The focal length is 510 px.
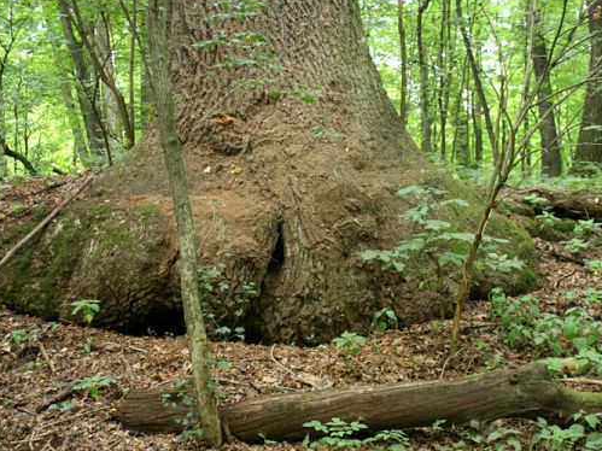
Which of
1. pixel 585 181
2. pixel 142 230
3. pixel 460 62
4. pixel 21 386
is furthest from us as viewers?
pixel 460 62

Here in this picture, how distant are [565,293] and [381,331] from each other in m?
2.19

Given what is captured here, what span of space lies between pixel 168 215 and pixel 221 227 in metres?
0.56

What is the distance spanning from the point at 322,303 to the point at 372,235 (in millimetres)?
922

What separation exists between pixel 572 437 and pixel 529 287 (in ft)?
8.48

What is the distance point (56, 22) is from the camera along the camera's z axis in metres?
9.96

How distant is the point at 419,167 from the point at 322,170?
1.27m

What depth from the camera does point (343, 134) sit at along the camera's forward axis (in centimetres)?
577

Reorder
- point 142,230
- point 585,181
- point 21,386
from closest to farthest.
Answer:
point 21,386
point 142,230
point 585,181

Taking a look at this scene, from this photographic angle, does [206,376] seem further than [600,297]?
No

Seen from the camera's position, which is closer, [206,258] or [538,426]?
[538,426]

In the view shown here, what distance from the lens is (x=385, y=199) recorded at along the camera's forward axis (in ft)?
18.1

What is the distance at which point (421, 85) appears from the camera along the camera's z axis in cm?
1153

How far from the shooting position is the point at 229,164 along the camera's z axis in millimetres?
5554

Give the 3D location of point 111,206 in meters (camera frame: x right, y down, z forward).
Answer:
(-1.98, -0.20, 5.20)

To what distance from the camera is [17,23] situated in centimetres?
819

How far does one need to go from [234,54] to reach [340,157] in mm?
1675

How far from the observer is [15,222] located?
18.0ft

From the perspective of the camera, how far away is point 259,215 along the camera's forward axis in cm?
505

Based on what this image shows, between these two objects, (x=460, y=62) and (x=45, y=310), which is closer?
(x=45, y=310)

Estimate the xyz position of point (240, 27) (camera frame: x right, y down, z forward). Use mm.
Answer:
(-696, -2284, 5819)

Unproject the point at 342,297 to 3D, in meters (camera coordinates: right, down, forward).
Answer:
(0.40, 0.70, 4.97)

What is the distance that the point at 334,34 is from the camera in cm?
616
